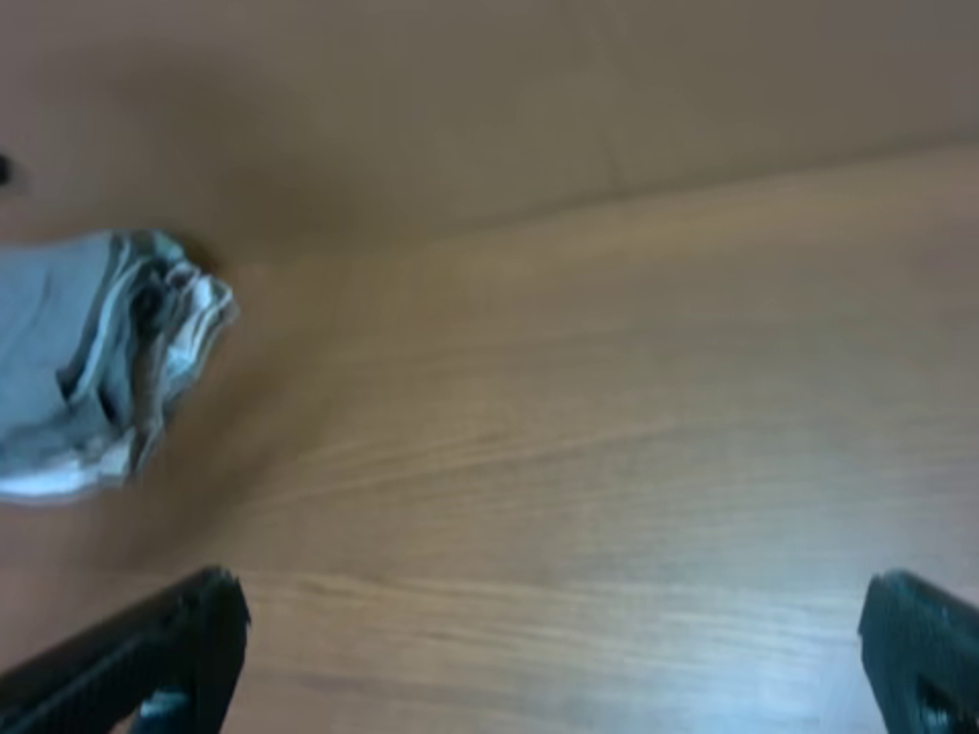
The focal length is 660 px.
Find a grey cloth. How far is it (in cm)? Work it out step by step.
Position in the image: (31, 378)
Edges: (3, 472), (89, 234)
Size in pixels = √((89 - 3)² + (472 - 234)²) = 253 px
True size ≈ 26.0 cm
Depth = focal length · true size / size in pixels = 660 · 26.0 / 253 = 67.8 cm
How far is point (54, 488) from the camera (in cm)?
67.7
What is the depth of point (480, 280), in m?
0.662
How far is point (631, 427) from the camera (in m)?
0.518
